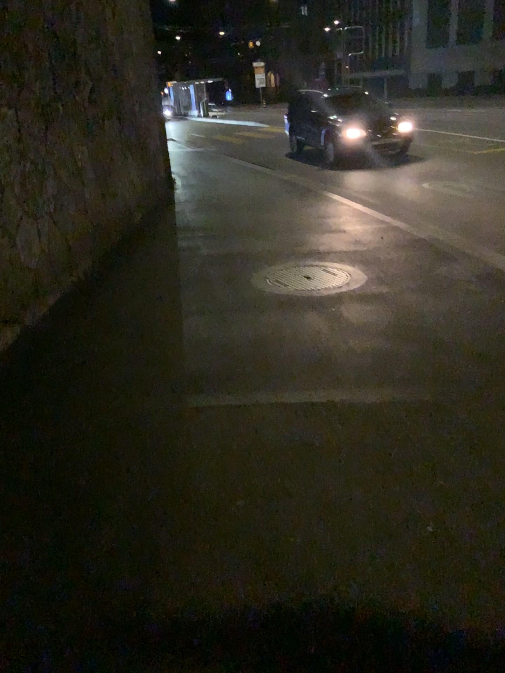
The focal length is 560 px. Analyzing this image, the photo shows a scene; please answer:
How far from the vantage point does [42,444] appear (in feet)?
8.58

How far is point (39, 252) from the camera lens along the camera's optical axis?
4309 mm

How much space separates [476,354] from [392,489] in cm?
140

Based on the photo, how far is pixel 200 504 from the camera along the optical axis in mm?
2172

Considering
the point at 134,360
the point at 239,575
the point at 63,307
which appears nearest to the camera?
the point at 239,575

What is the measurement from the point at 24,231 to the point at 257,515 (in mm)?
2922

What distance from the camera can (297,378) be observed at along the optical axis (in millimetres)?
3146

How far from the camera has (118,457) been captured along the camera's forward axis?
8.16 feet

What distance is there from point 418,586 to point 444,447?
2.69 ft

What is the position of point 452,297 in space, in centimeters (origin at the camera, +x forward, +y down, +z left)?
(421, -24, -151)

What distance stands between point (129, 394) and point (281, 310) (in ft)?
4.84

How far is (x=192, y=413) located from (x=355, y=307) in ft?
5.71

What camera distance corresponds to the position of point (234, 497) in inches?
86.9

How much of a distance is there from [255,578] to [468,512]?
0.85m

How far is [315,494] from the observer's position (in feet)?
7.24

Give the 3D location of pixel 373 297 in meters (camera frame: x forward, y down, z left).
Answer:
(4.30, -0.25, -0.94)

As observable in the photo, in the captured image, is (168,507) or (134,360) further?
(134,360)

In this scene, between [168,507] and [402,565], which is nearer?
[402,565]

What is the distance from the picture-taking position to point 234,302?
4.34 meters

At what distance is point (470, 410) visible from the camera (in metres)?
2.73

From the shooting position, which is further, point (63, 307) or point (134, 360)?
point (63, 307)

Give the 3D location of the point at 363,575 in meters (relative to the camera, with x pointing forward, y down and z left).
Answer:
(1.81, 0.80, -0.36)

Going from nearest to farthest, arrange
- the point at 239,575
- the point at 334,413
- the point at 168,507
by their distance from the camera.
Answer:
the point at 239,575, the point at 168,507, the point at 334,413
